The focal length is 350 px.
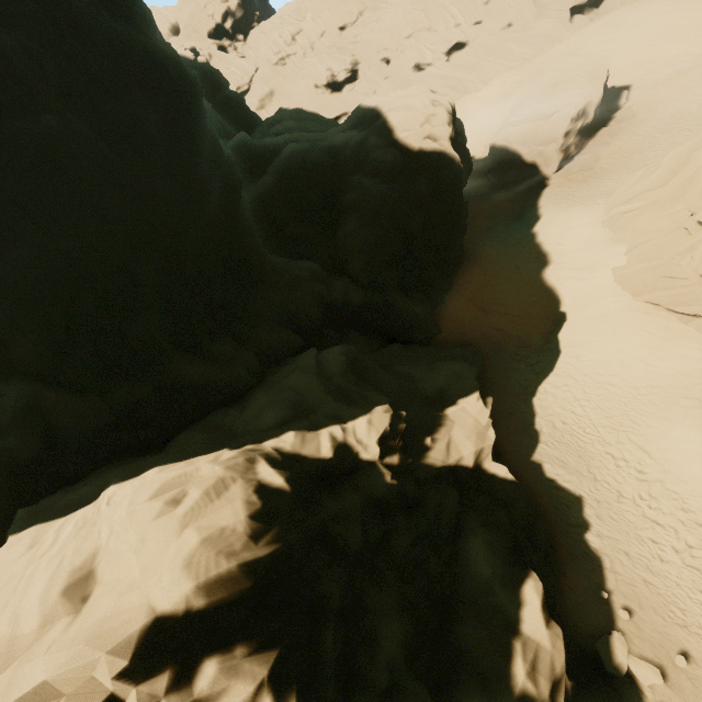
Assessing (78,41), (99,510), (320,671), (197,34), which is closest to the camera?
(320,671)

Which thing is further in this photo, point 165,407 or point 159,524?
point 165,407

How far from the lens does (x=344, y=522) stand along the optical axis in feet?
30.9

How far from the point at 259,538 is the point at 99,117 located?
16.1 meters

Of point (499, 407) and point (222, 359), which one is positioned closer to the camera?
point (222, 359)

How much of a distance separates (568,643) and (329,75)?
6759 cm

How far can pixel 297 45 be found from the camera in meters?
57.0

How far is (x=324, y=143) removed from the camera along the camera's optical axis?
82.1 ft

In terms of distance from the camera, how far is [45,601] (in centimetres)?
610

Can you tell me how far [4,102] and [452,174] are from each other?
20.9m

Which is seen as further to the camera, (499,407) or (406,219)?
(406,219)

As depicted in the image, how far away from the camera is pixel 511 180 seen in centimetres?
3238

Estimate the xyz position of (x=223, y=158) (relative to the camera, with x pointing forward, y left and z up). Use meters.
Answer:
(17.88, 6.51, 9.80)

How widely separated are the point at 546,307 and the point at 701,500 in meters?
11.9

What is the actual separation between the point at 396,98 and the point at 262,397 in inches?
932

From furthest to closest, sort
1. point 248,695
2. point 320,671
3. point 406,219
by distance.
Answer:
point 406,219 > point 320,671 > point 248,695

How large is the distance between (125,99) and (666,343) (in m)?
25.2

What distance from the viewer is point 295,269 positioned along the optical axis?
71.2 ft

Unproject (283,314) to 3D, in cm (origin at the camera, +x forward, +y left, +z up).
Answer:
(1927, 370, 202)

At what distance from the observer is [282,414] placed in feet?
41.3

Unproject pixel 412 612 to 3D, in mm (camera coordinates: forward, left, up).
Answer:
(8359, -1476, -6230)

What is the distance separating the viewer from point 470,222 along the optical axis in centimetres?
2975

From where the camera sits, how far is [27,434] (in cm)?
1134
